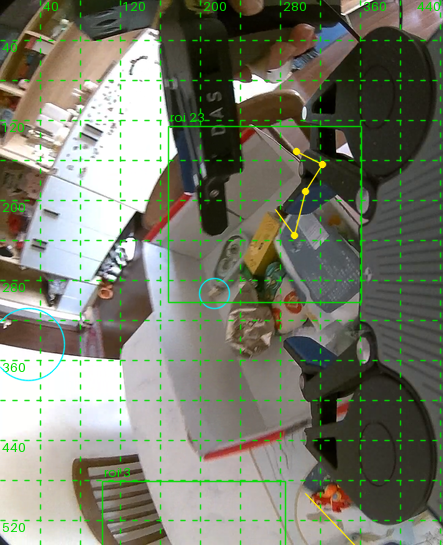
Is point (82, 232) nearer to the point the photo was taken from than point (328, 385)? no
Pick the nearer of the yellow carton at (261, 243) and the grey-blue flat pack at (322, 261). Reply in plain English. The nearer one is the grey-blue flat pack.
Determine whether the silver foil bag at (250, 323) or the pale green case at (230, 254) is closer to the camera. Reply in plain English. The silver foil bag, by the look of it.
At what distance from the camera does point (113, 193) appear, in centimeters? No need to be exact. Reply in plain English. Depth: 176 centimeters.
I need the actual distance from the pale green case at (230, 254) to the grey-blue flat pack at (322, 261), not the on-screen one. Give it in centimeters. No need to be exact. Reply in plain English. Estimated: 17 centimeters.
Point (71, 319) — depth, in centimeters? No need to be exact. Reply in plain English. That's 260 centimeters.
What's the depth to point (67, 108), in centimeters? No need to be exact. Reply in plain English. Roughly 132 centimeters from the viewpoint.
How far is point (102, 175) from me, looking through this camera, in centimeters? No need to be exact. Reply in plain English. I'd estimate 161 centimeters.
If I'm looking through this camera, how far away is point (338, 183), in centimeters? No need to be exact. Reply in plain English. 7 centimeters from the camera.
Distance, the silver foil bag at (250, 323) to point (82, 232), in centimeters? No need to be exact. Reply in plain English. It's about 211 centimeters.
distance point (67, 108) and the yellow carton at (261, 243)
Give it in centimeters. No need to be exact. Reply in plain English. Estimated: 200 centimeters.
